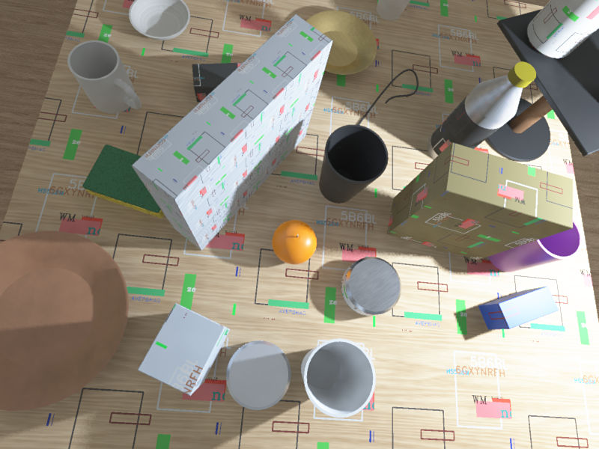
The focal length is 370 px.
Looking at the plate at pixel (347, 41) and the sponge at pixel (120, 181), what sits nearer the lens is the sponge.
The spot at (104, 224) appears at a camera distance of 545 millimeters.
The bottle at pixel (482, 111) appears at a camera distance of 519 millimeters.
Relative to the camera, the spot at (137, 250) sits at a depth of 541 millimeters.
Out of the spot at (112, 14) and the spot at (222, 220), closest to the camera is the spot at (222, 220).
